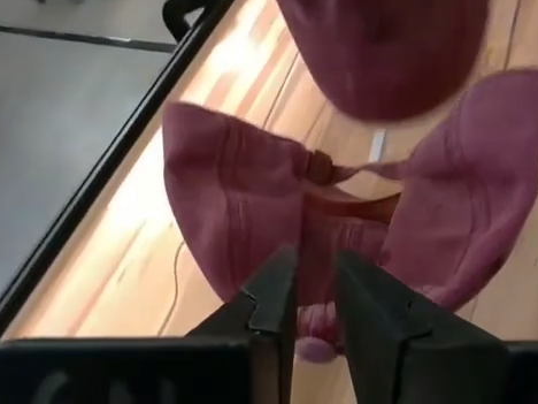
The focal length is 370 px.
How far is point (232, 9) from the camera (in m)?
0.567
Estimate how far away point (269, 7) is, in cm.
53.9
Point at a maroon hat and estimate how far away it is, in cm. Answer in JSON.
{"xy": [258, 202], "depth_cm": 19.3}
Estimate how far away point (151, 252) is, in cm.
39.3
